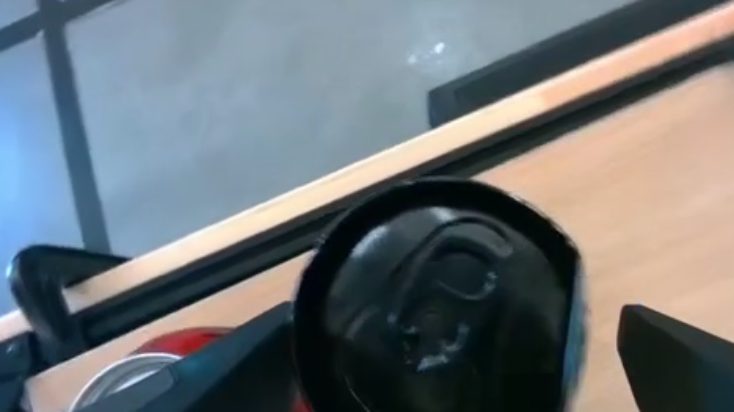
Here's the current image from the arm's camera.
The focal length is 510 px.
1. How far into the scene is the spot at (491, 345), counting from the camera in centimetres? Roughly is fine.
9
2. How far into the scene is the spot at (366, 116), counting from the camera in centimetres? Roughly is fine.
122
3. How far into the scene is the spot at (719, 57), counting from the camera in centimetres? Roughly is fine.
26
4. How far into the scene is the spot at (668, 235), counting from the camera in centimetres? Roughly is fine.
22
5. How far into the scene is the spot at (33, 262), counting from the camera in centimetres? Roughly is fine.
33
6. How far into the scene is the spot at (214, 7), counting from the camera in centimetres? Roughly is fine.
141
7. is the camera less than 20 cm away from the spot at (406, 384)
Yes.
